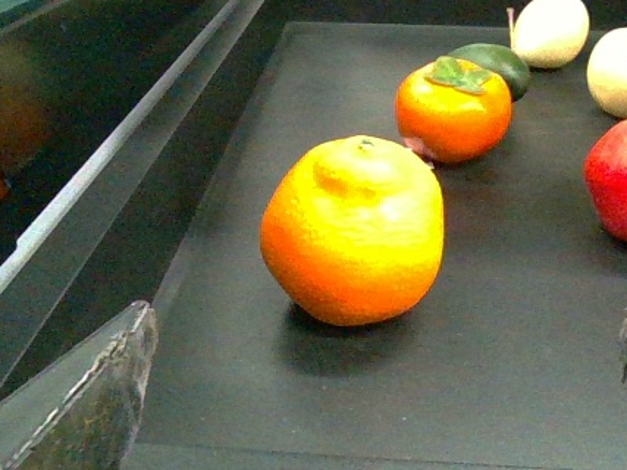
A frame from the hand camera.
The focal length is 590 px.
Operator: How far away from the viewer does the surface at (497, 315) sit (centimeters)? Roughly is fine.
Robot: About 32cm.
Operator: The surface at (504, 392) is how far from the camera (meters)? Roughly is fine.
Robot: I'd say 0.28m.
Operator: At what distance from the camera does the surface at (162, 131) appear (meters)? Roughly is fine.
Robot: I'd say 0.36m.
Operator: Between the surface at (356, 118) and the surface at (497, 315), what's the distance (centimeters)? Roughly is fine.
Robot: Best guess: 28cm.
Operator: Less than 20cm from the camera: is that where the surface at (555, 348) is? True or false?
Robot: False
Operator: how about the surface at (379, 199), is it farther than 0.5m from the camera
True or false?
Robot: False
